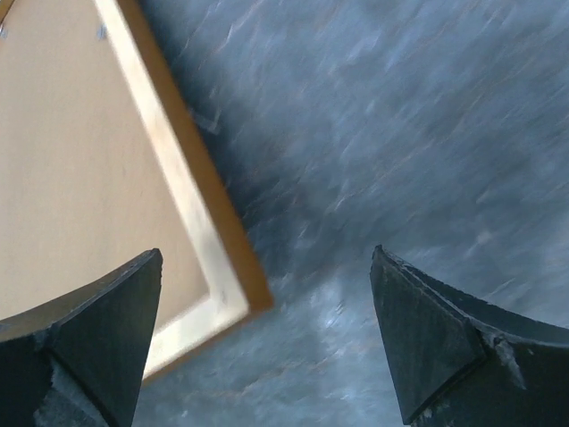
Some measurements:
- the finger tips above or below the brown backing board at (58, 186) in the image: Below
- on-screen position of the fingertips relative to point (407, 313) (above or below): Above
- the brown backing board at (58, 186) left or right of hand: Left
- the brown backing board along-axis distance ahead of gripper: 115mm
